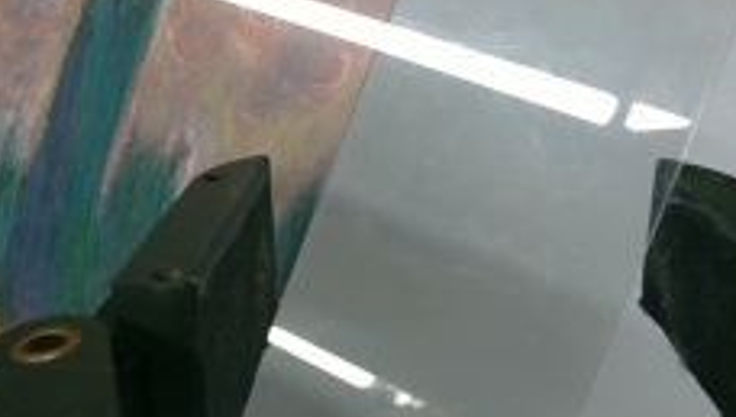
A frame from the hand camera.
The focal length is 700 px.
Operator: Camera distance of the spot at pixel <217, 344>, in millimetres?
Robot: 78 millimetres.
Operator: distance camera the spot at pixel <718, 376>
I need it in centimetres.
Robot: 8.4 centimetres.
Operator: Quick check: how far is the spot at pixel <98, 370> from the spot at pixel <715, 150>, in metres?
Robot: 0.250 metres.
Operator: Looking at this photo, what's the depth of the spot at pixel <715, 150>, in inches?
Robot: 10.1 inches.
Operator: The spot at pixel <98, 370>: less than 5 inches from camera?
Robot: Yep.
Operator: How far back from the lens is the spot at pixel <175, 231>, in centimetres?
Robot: 8.2 centimetres.
